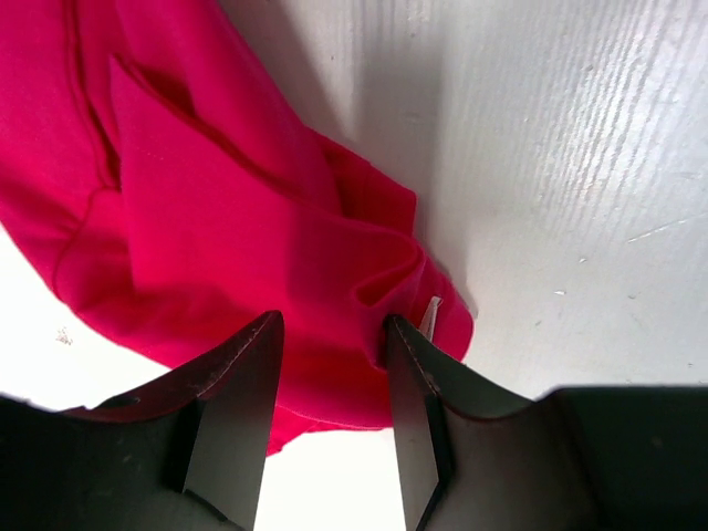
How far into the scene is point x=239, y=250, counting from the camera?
16.5 cm
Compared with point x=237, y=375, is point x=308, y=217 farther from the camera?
yep
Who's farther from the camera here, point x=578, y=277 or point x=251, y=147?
point x=578, y=277
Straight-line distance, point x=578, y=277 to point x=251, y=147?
13.5 cm
